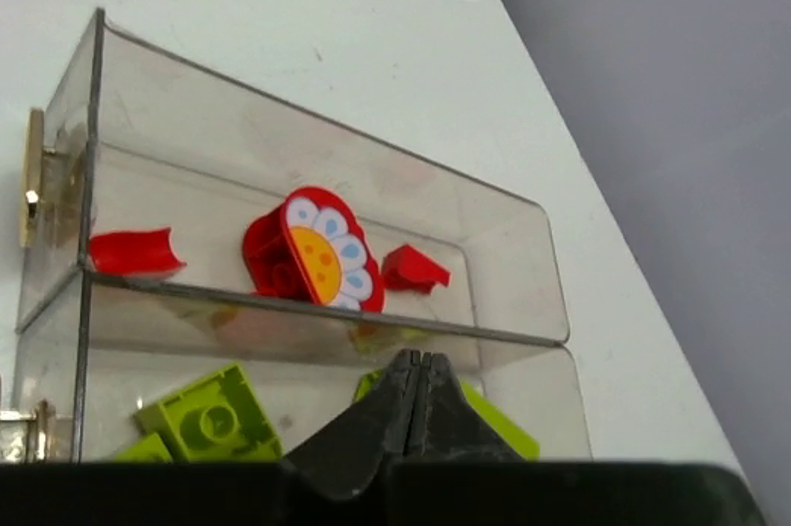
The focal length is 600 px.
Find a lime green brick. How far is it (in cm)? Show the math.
Location: (207, 422)
Opposite edges: (171, 452), (260, 408)
Size in pixels = sqrt((260 - 171)^2 + (452 - 408)^2) = 99 px
Physical size ≈ 3.2 cm
Depth = focal length * physical size / size in pixels = 600 * 3.2 / 99 = 19.4 cm
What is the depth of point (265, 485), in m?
0.036
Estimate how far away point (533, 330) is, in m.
0.318
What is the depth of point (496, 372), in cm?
33.2
